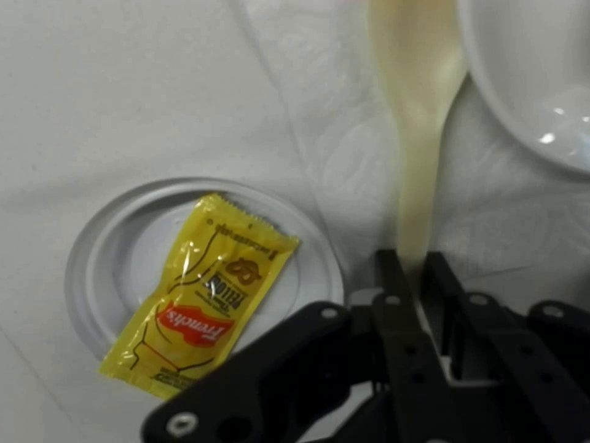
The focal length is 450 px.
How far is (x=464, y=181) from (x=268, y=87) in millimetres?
75

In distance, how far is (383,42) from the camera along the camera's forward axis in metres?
0.134

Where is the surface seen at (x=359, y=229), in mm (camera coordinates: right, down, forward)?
(24, 3, 164)

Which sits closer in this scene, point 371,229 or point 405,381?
point 405,381

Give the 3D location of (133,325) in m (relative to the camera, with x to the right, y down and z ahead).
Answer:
(-0.057, 0.037, 0.166)

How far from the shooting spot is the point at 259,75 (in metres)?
0.140

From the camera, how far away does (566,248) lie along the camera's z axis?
0.168m

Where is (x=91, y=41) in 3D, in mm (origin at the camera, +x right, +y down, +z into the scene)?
(-59, -52, 137)

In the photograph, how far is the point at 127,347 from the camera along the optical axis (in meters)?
0.167

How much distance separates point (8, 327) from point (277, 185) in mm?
119

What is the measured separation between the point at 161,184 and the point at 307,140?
0.052 meters

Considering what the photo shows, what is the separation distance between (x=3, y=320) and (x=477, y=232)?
0.183 metres

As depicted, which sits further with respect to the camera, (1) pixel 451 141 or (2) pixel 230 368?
(1) pixel 451 141

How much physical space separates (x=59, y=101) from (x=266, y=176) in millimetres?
66

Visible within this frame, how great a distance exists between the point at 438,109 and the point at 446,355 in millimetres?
77

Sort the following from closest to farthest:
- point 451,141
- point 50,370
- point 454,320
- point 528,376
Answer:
point 528,376 → point 454,320 → point 451,141 → point 50,370

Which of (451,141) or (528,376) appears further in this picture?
(451,141)

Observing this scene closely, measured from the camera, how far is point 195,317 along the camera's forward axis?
0.166m

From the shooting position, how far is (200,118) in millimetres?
146

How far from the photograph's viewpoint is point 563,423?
71 mm

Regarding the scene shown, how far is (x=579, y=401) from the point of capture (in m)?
0.076

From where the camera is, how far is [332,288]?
0.166 metres

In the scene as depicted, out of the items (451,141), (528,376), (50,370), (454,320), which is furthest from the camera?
(50,370)
